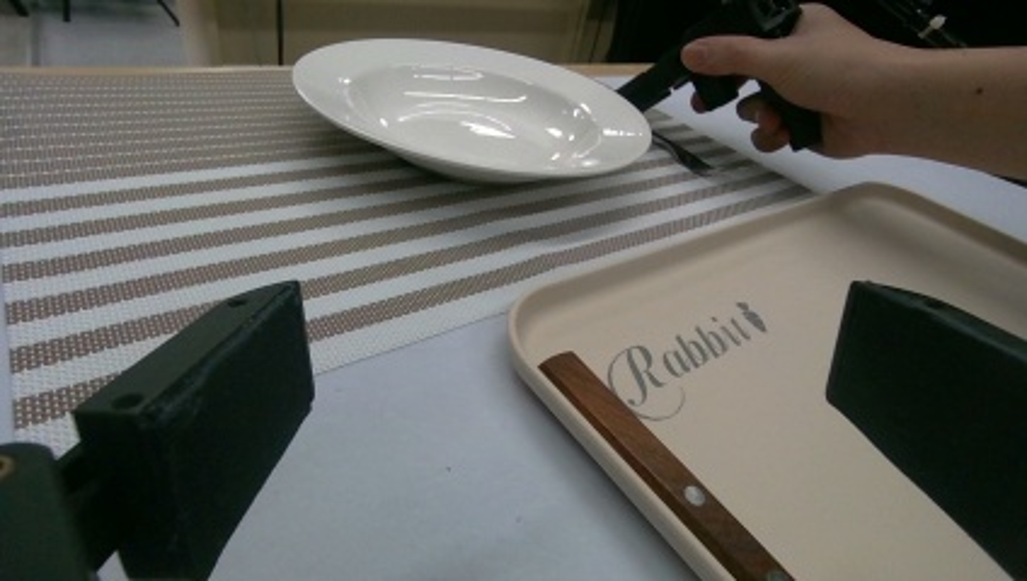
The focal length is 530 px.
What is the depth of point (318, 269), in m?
0.21
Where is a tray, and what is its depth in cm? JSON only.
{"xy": [737, 294], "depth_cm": 25.5}
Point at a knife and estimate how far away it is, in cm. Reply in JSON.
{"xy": [657, 81], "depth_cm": 38.8}
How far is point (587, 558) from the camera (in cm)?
14.1
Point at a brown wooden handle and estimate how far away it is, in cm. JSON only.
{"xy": [730, 541], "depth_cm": 13.7}
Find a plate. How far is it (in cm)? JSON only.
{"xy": [483, 114], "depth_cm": 36.7}
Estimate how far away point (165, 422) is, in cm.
5.6
